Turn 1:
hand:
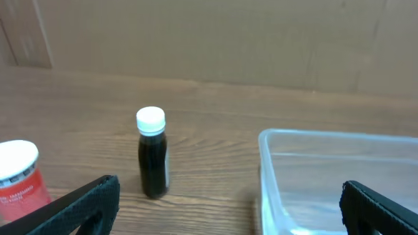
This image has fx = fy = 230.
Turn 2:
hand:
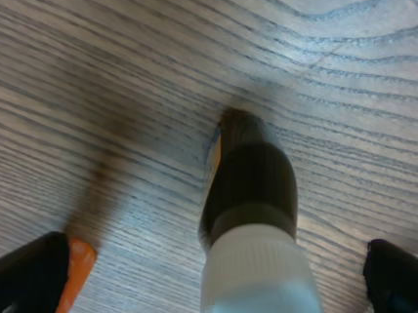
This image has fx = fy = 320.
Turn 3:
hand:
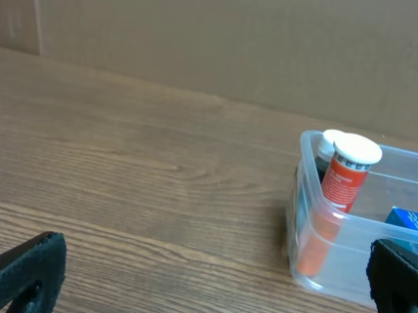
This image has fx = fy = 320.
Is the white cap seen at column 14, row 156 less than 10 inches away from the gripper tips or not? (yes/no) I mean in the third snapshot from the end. yes
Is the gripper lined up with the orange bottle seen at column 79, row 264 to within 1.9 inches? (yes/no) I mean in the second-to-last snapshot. no
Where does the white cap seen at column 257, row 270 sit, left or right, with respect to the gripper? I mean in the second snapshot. right
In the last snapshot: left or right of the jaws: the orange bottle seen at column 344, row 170 right
